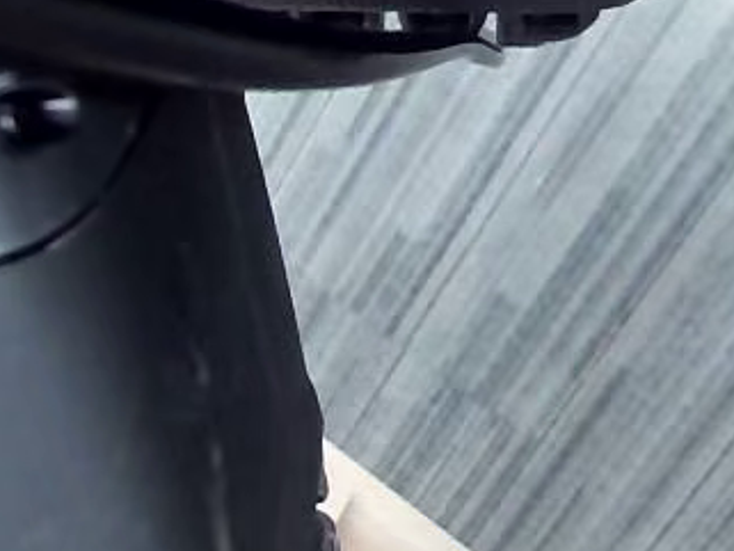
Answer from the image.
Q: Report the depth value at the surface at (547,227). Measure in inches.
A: 22.7in
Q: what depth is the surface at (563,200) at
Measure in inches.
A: 22.4in
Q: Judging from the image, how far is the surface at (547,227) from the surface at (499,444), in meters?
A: 0.196m
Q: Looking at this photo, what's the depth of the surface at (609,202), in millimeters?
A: 559mm
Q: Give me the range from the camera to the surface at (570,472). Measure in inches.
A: 24.4in
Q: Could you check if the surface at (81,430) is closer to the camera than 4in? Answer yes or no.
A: Yes
